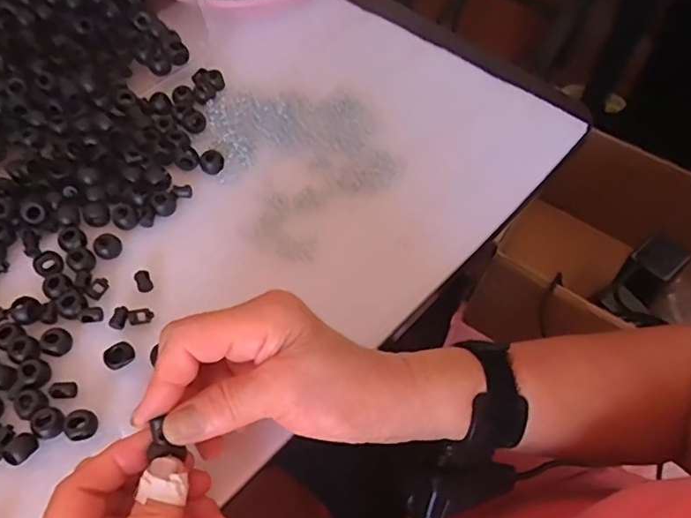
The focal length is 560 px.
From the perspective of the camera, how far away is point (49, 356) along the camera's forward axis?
1.133 feet

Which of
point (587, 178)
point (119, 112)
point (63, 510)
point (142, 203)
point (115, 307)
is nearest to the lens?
point (63, 510)

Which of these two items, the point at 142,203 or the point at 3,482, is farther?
the point at 142,203

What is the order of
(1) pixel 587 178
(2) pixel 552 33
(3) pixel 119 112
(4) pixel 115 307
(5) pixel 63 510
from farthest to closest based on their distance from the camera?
(2) pixel 552 33 > (1) pixel 587 178 > (3) pixel 119 112 > (4) pixel 115 307 > (5) pixel 63 510

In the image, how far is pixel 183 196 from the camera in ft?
1.35

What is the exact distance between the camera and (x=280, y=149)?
436 millimetres

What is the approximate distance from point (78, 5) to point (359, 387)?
41.1 cm

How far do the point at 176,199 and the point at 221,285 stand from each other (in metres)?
0.08

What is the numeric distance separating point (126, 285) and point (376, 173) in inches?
7.50

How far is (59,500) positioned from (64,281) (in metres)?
0.17

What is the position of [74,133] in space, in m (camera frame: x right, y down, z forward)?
(-0.197, -0.090, 0.422)

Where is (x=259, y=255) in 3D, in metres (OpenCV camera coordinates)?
(-0.058, -0.002, 0.387)

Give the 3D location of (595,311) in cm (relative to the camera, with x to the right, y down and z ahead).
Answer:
(24.4, 5.2, 54.3)

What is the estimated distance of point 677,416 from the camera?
309 millimetres

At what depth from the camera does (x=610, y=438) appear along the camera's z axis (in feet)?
1.04

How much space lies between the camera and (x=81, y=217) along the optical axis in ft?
1.30

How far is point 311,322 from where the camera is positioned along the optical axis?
0.27 meters

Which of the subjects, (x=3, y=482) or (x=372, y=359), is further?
(x=3, y=482)

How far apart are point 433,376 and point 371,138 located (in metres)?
0.21

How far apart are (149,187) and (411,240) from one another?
19.0cm

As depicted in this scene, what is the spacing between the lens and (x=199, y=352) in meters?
0.26

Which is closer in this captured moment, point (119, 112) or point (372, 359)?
point (372, 359)

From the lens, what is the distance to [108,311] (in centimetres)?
36.2
